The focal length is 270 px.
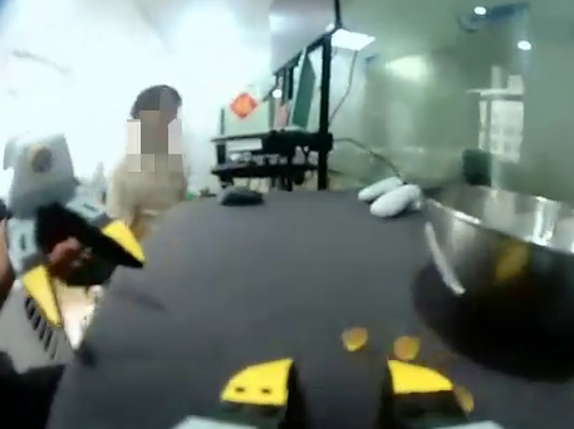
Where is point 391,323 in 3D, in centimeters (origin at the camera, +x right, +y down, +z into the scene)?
(7.2, 7.7, 16.5)

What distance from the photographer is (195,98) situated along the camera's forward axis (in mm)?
3476

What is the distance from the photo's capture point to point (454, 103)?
0.58 m

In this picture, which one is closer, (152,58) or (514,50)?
(514,50)

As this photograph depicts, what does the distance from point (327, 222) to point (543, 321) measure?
348mm

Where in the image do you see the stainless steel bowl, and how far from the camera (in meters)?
(538,267), 0.072 meters

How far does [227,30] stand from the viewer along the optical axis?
2.99 metres

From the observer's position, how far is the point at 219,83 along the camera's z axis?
3.40 meters

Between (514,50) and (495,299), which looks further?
(514,50)

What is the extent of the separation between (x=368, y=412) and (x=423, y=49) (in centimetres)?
91.7

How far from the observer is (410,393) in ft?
0.21

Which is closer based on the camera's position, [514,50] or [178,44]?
[514,50]

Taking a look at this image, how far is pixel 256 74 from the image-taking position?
336.5cm

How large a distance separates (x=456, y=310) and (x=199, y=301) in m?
0.21

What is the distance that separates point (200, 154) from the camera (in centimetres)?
378.5

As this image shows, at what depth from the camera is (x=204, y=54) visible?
10.320ft

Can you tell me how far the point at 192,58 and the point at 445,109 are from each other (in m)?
3.70

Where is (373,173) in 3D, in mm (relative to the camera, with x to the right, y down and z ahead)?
(356, -176, 1055)
